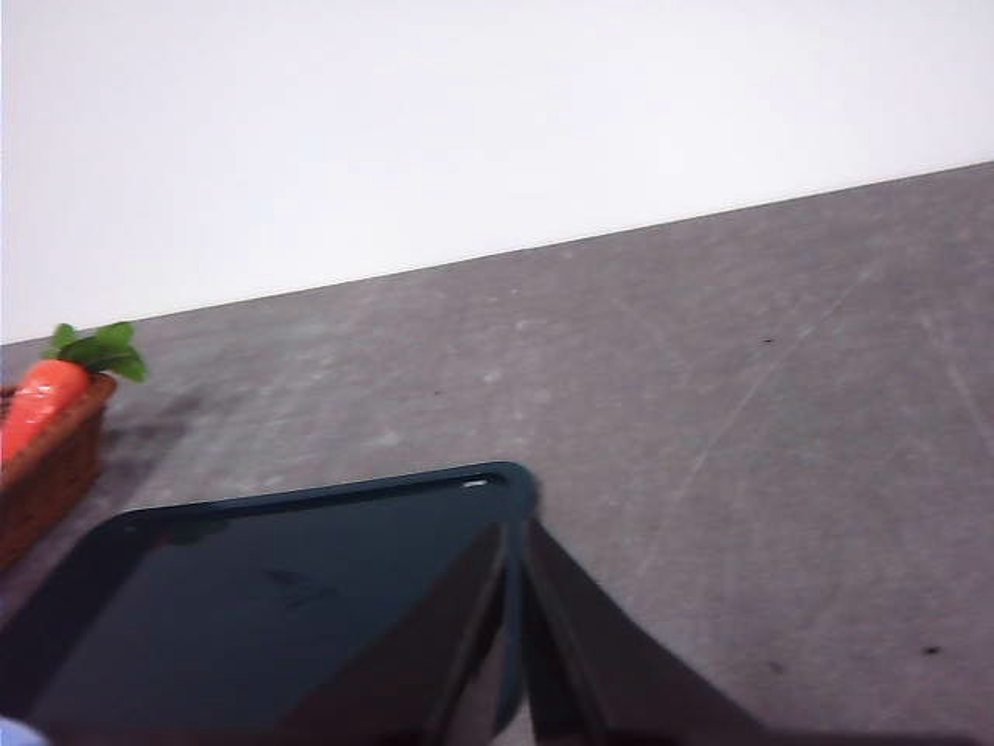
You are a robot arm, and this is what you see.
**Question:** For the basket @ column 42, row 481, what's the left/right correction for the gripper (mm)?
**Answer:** 284 millimeters left

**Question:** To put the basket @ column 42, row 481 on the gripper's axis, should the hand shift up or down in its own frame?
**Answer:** down

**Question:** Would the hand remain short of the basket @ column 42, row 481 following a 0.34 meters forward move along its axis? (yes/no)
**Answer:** no

